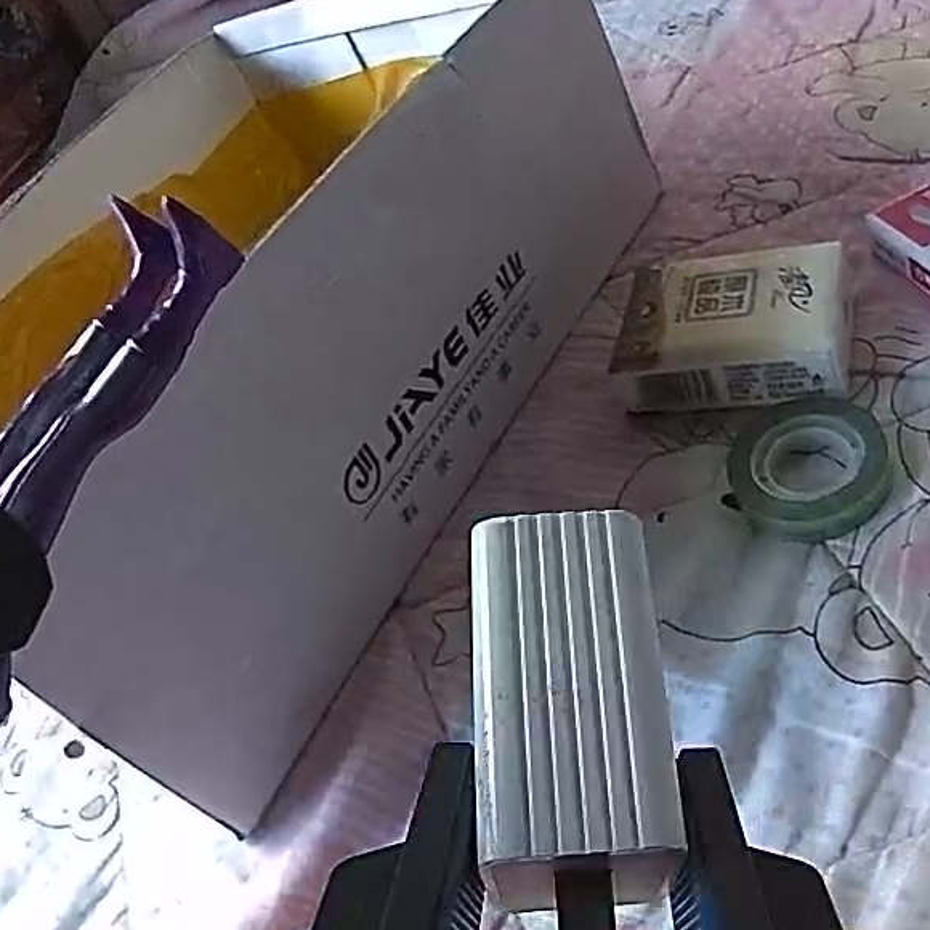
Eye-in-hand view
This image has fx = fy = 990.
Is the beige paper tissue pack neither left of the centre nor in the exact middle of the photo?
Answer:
yes
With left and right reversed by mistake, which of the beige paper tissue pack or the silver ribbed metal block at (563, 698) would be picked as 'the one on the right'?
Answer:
the silver ribbed metal block
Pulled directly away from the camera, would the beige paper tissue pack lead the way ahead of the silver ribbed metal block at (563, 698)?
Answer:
yes
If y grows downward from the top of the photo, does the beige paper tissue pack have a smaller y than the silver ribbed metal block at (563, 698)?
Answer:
yes
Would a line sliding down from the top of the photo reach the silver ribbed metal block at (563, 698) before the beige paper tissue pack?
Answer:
no
